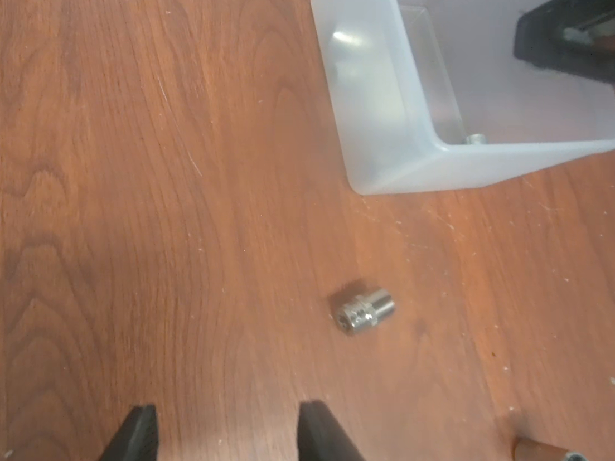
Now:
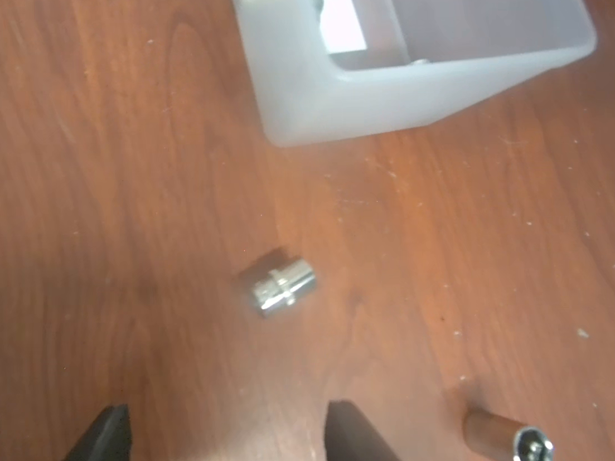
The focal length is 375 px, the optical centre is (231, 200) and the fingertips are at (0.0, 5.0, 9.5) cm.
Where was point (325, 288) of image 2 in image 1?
[396, 316]
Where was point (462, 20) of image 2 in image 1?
[513, 106]
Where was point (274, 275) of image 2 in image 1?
[360, 300]
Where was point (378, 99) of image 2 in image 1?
[458, 162]
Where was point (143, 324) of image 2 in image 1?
[250, 329]
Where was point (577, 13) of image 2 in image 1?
[614, 110]
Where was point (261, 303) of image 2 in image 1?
[350, 322]
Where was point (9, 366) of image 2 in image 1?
[147, 352]
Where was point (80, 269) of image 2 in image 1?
[203, 279]
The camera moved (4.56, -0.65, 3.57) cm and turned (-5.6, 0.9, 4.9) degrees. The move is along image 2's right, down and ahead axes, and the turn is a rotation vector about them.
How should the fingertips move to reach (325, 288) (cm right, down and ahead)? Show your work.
Same point in image 1: (396, 316)
Lens distortion: small
With the camera's turn undone = (396, 316) rotated by (5.6, -0.9, -4.9) degrees = (393, 263)
Disparity in x = 393 - 325 = 68 px
Pixels from centre = 393 - 231 = 162 px
Depth = (focal length * move right - pixels from centre * move ahead) / disparity = (375 * 4.56 - 162 * 3.57) / 68 = (1710 - 578.34) / 68 = 1131.66 / 68 = 16.6 cm
Right of the camera: about 4.1 cm
Down from the camera: about 3.7 cm
Offset = (right, down, depth) - fingertips = (4.1, 3.7, 16.6) - (0.0, 5.0, 9.5) = (4.1, -1.3, 7.1) cm
Between the fingers? no
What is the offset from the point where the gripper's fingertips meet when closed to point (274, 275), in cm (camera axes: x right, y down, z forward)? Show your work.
Same point in image 1: (360, 300)
Lens distortion: small
With the camera's turn undone = (360, 300) rotated by (5.6, -0.9, -4.9) degrees = (357, 250)
Disparity in x = 357 - 274 = 83 px
Pixels from centre = 357 - 231 = 126 px
Depth = (focal length * move right - pixels from centre * move ahead) / disparity = (375 * 4.56 - 126 * 3.57) / 83 = (1710 - 449.82) / 83 = 1260.18 / 83 = 15.2 cm
Right of the camera = (x - centre x) * depth / focal length = (274 - 231) * 15.2 / 375 = 1.7 cm
Down from the camera = (y - centre y) * depth / focal length = (275 - 200) * 15.2 / 375 = 3.0 cm
Offset = (right, down, depth) - fingertips = (1.7, 3.0, 15.2) - (0.0, 5.0, 9.5) = (1.7, -2.0, 5.7) cm
Between the fingers? no
